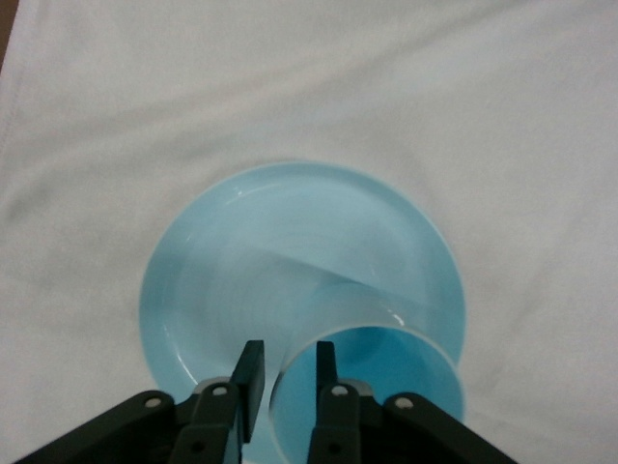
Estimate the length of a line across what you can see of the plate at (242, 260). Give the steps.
Real size ≈ 19.2 cm
Edges: (152, 375), (430, 221)
Size in the image = √((430 − 152)² + (375 − 221)²) = 318 px
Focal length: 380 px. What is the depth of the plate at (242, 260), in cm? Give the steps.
Depth = focal length × real size ÷ size in the image = 380 × 19.2 ÷ 318 = 22.9 cm
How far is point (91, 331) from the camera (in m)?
0.23
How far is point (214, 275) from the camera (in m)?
0.22
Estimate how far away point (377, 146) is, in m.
0.21
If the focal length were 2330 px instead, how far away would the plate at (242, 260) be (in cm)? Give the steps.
Depth = focal length × real size ÷ size in the image = 2330 × 19.2 ÷ 318 = 140.7 cm
